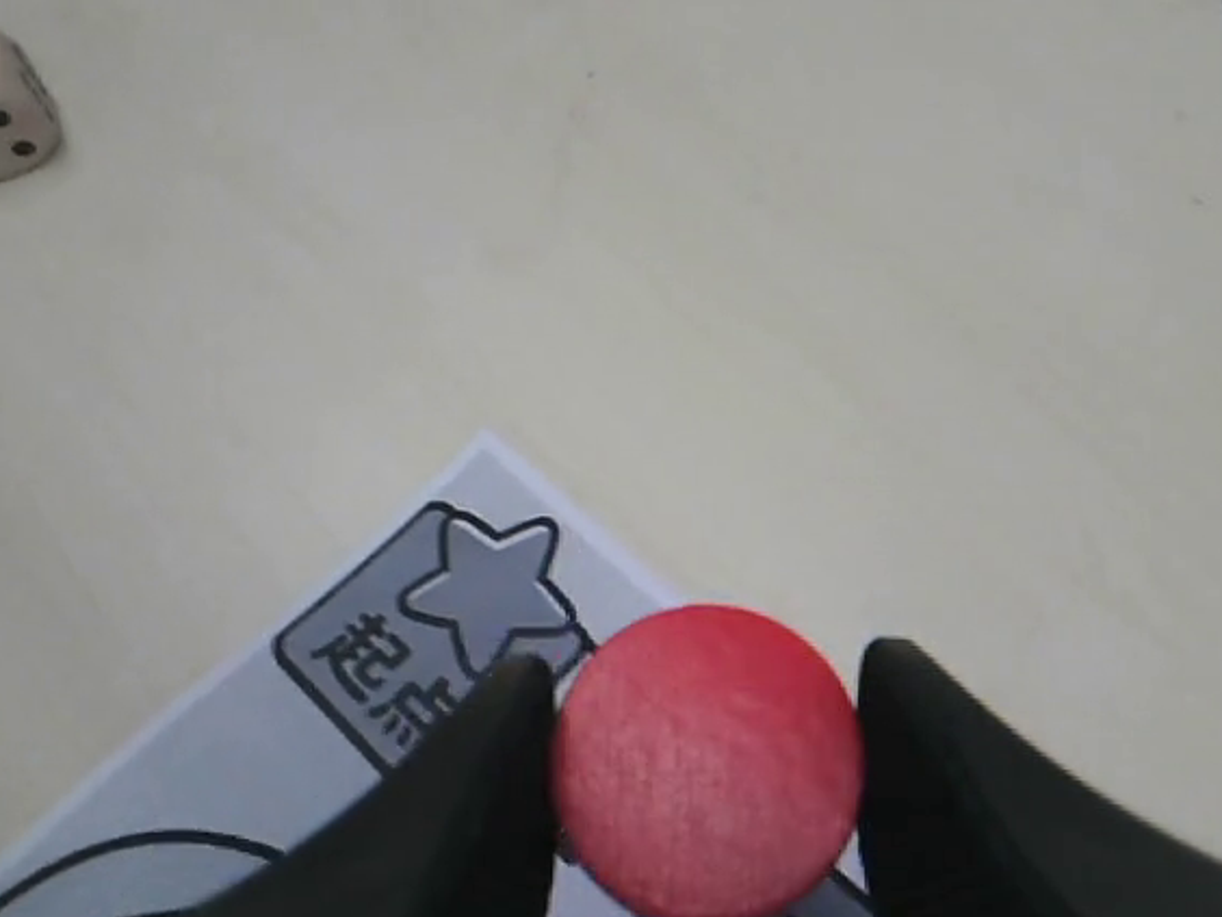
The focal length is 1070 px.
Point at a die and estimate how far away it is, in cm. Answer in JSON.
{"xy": [18, 131], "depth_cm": 28.7}
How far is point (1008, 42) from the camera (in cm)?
31.0
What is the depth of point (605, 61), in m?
0.311
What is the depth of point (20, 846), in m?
0.220
